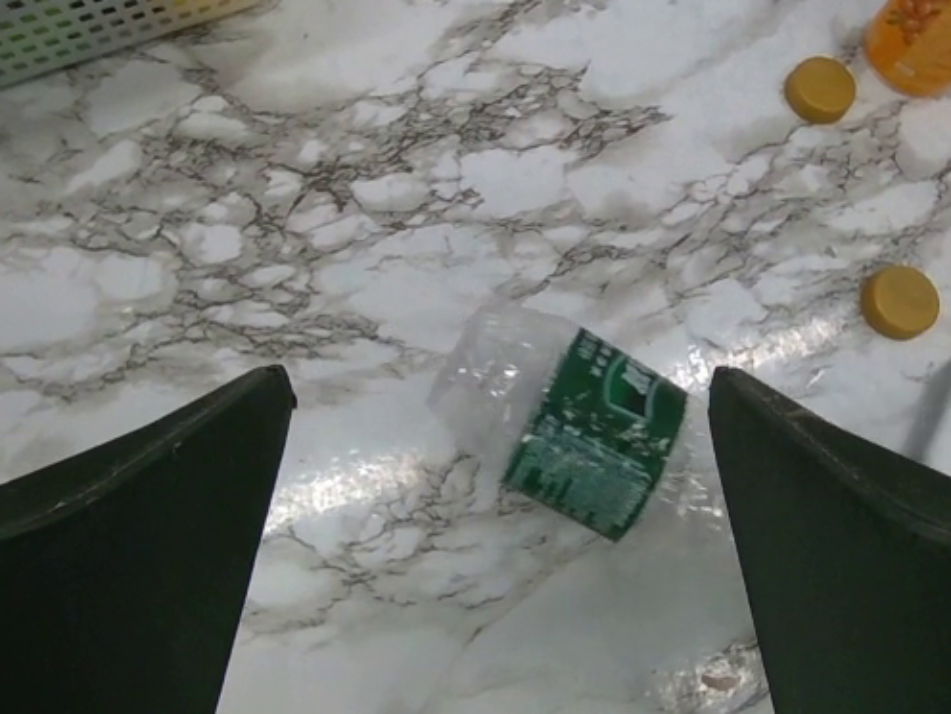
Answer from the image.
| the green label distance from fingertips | 14.3 cm |
